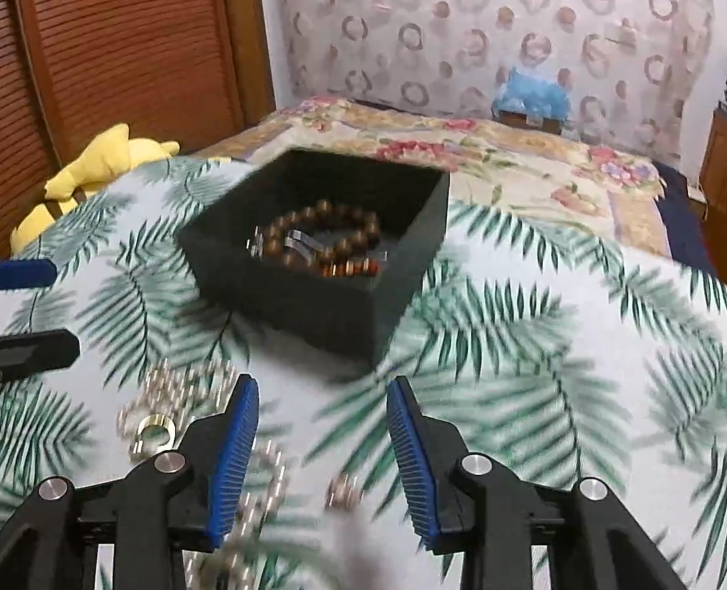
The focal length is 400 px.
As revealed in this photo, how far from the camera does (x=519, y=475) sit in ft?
0.522

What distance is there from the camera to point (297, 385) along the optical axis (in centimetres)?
20.3

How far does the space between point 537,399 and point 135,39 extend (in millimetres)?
1224

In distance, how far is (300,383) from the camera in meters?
0.204

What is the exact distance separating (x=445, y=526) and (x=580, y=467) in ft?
0.431

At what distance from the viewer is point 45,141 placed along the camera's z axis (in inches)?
27.90

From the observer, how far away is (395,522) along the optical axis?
14.8cm

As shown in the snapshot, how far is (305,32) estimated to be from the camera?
189.6cm

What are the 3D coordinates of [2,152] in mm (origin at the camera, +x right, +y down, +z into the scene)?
(-838, -340, 604)

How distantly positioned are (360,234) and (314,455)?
0.155 metres

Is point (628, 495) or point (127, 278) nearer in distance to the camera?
point (628, 495)

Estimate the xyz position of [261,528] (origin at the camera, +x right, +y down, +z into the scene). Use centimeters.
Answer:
(-4.1, 10.1, 14.7)

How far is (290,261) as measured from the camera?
0.250 metres

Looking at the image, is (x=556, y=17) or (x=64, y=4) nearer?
(x=64, y=4)

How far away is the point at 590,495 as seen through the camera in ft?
0.226

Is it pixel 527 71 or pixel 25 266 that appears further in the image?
pixel 527 71

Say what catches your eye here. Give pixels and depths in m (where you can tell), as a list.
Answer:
- small ring [344,495]
- black box [344,309]: 0.186 m
- pearl necklace [176,390]
- brown bead bracelet [325,238]
- gold ring [154,436]

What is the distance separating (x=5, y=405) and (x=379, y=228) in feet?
0.997
